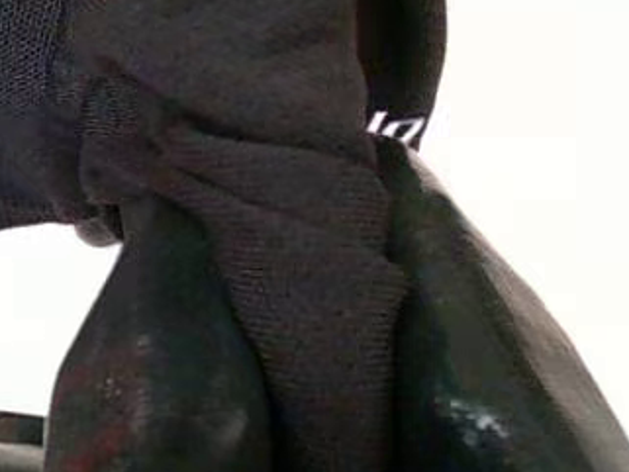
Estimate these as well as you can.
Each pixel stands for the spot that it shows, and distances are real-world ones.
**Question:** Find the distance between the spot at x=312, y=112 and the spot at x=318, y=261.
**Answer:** Roughly 13 millimeters.

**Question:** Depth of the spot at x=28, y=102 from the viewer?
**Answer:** Roughly 95 millimeters.

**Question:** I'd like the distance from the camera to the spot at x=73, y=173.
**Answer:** Roughly 101 millimeters.

